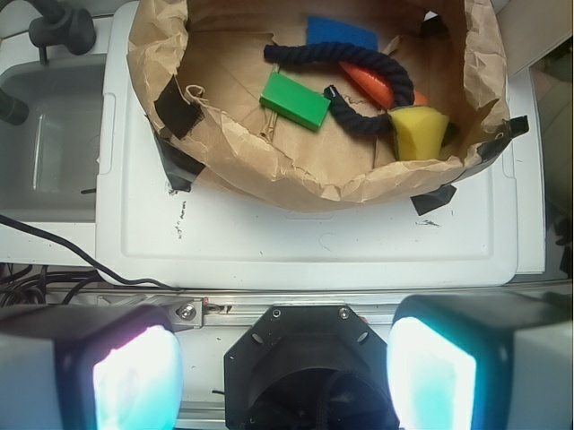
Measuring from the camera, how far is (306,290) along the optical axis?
0.916 feet

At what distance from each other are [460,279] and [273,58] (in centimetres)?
28.0

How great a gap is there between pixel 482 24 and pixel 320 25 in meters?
0.142

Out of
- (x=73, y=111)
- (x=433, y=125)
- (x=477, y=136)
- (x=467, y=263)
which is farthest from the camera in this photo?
(x=73, y=111)

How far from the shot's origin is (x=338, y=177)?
0.284 metres

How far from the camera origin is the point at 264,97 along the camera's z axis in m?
0.267

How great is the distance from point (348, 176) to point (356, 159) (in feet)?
0.061

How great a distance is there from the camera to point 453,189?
0.909 ft

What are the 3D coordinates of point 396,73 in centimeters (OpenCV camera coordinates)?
(10.5, -12.4, 24.3)

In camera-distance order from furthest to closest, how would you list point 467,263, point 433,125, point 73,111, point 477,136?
point 73,111, point 467,263, point 433,125, point 477,136

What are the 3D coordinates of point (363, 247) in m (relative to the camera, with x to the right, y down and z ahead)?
(0.086, 0.027, 0.280)

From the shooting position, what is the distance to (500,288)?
0.276 metres

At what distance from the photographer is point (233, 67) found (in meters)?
0.290

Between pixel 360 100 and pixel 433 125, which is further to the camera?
pixel 360 100

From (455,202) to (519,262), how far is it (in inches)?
3.57

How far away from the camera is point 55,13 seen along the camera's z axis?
0.264m

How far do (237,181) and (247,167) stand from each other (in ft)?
0.066

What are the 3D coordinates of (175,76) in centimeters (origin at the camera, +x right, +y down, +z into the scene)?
(-5.3, -7.8, 15.9)

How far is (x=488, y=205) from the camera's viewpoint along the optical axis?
279 millimetres

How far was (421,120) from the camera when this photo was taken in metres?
0.229

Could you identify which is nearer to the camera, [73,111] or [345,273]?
[345,273]

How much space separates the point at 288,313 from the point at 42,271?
0.274m

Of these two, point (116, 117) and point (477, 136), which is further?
point (116, 117)
